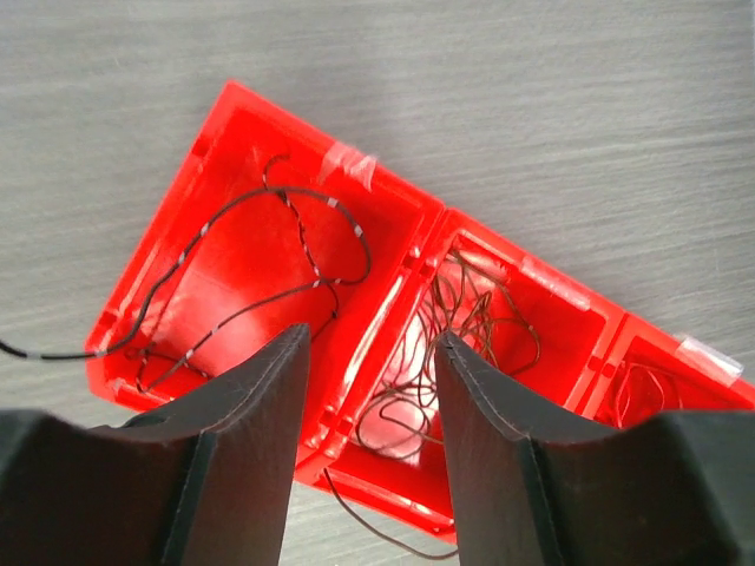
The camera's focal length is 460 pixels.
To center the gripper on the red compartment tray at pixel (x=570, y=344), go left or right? I'm going with right.
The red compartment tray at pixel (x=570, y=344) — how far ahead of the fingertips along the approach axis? Around 0.065 meters to go.
